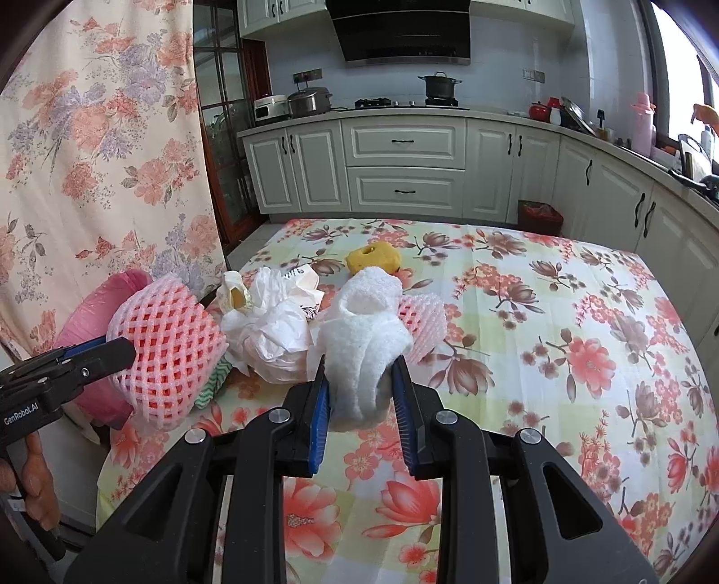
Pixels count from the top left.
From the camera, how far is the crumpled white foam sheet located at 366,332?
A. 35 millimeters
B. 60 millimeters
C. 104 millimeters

C

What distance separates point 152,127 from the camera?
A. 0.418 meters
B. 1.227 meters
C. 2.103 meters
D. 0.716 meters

A

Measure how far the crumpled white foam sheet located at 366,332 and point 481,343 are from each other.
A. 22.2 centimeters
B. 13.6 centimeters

A

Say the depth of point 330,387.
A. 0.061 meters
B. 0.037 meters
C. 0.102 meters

C

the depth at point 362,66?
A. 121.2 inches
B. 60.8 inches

B

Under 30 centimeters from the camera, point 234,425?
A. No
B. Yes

B

